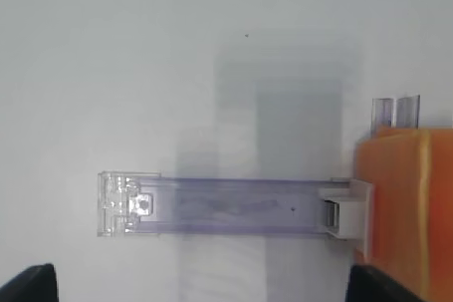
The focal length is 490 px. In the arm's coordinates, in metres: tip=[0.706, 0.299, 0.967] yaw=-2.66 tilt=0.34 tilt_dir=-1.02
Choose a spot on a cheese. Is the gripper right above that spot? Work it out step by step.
Cheese: pixel (436, 224)
Going straight down, the gripper lands at: (204, 206)
Error right in the picture ≈ 0.098 m
Error up in the picture ≈ 0.000 m
Picture right, in the arm's axes = (cos(yaw), sin(yaw)) = (cos(-2.66), sin(-2.66)) = (-0.886, -0.463)
Picture up, in the arm's axes = (-sin(yaw), cos(yaw)) = (0.463, -0.886)
Move = error right · picture right + error up · picture up = 0.098 · (-0.886, -0.463) + 0.000 · (0.463, -0.886) = (-0.087, -0.045) m
Goal = tip + move = (0.706, 0.299) + (-0.087, -0.045) = (0.619, 0.254) m
Length of the move = √((-0.087)² + (-0.045)²) = 0.098 m
Lined up (within 0.02 m)? 0.098 ≥ 0.02, so no
